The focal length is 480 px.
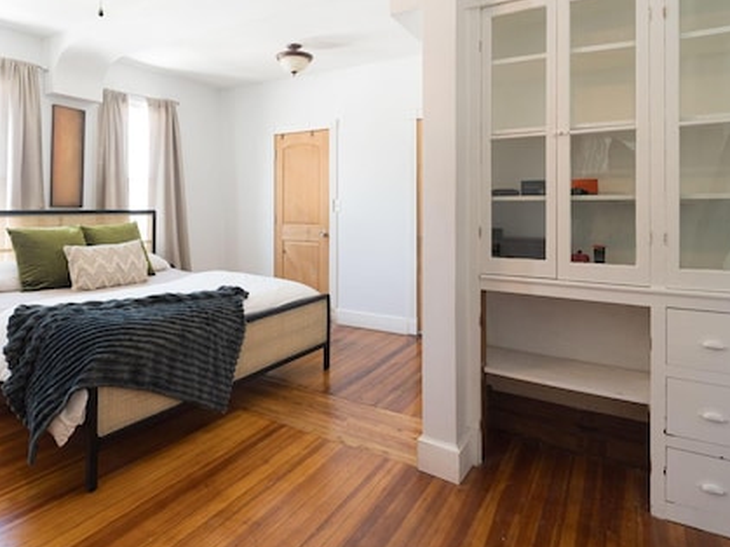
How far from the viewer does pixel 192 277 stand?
357cm

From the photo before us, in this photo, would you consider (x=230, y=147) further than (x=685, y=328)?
Yes

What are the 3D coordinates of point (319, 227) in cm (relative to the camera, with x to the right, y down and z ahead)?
(-52, -50, 515)

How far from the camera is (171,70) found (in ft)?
15.3

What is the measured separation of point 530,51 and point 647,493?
1.97 metres

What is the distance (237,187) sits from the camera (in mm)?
5653

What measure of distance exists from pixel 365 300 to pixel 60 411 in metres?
3.32

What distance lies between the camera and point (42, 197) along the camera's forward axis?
11.9 feet

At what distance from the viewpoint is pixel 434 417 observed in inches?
90.8

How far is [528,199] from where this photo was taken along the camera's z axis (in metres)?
2.30

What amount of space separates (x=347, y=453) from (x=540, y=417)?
3.29 ft

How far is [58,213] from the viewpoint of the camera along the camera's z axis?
366 cm

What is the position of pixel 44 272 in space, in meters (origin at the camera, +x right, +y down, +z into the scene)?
(-2.22, 0.00, 3.03)

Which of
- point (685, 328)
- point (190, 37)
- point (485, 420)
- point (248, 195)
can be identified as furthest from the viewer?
point (248, 195)

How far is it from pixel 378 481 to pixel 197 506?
79 cm

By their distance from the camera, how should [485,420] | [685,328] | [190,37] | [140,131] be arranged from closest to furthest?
[685,328] → [485,420] → [190,37] → [140,131]

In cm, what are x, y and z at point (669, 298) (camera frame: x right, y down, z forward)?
(114, 9, 207)

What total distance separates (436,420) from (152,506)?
4.16 feet

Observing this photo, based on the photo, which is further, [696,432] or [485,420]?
[485,420]

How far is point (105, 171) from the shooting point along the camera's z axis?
4126 millimetres

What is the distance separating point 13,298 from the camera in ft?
9.04

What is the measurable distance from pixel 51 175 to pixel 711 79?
4.34 meters

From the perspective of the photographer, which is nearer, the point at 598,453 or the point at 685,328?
the point at 685,328
